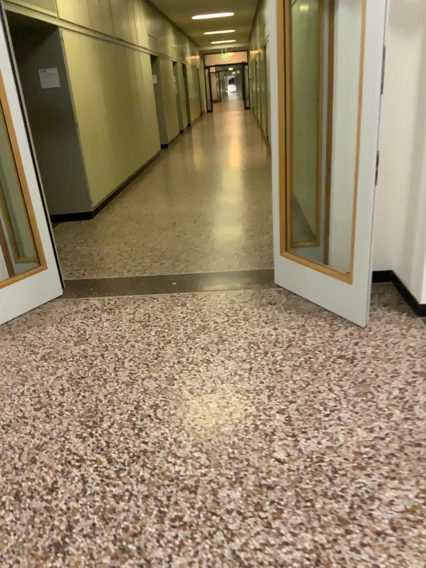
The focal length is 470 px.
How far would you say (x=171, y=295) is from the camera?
3652 mm

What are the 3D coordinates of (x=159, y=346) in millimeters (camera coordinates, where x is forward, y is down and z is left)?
(2943, 429, 328)

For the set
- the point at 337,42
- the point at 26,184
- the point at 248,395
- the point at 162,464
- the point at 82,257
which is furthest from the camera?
the point at 82,257

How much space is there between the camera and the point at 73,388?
8.48ft

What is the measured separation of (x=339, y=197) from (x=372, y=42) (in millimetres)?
1197

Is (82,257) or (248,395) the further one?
(82,257)

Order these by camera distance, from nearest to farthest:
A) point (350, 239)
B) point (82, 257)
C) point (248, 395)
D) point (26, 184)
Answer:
point (248, 395) → point (350, 239) → point (26, 184) → point (82, 257)

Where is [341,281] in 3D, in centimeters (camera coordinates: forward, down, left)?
(301, 3, -83)

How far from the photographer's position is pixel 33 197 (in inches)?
142

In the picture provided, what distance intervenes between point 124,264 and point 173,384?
2.02 metres

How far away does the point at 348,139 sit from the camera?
3176 millimetres

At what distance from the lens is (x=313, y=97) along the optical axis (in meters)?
3.28

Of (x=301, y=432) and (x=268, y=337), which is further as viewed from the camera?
(x=268, y=337)

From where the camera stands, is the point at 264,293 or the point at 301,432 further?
the point at 264,293

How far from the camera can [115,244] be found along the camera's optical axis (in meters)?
4.91

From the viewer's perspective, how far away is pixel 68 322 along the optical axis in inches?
132

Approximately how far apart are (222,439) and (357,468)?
1.95 ft

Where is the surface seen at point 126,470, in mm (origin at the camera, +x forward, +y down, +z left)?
(1998, 821, 365)

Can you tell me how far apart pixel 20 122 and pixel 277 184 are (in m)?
1.91

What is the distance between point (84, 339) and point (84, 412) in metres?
0.79

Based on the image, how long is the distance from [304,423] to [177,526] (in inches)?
29.8

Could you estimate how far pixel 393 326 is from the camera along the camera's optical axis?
295cm

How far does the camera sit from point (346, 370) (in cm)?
255
